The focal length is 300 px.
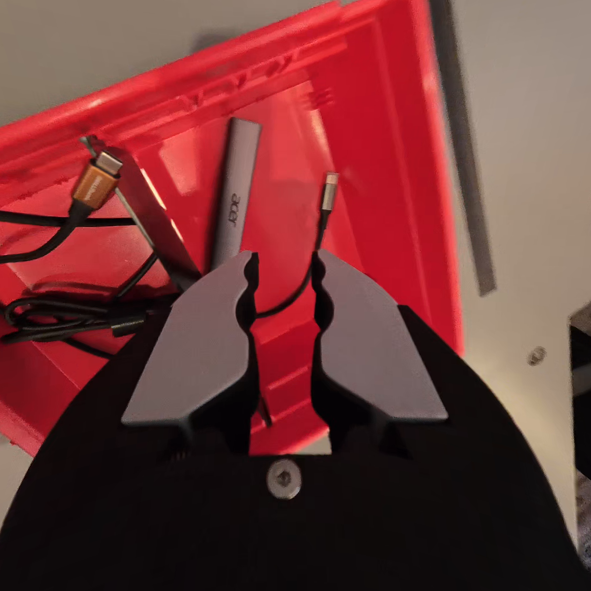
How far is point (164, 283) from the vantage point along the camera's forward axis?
0.23 metres

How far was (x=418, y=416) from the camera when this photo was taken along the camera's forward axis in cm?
6.7

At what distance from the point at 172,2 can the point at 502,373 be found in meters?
0.59

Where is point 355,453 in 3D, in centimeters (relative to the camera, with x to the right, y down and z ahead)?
(1.1, 3.0, 6.0)

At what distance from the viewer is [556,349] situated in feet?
1.66

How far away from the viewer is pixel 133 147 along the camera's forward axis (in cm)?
17.3

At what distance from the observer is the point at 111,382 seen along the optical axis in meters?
0.07

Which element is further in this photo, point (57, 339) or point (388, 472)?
point (57, 339)

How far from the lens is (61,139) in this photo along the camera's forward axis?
110 millimetres

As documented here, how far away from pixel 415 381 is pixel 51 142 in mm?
151

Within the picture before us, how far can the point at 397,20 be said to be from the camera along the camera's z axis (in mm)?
117

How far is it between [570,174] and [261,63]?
0.36 meters

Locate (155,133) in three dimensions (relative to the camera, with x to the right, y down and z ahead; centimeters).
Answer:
(-8.1, -9.5, 16.1)

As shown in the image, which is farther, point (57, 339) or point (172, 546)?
point (57, 339)

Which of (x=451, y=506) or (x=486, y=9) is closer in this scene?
(x=451, y=506)

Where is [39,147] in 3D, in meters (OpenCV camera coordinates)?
(-0.098, -0.058, 0.107)

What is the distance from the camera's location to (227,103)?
16.3 centimetres

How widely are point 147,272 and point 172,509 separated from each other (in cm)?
20.2

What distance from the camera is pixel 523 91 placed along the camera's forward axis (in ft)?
0.83

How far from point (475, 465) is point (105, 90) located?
145 mm

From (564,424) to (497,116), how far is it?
65.4cm
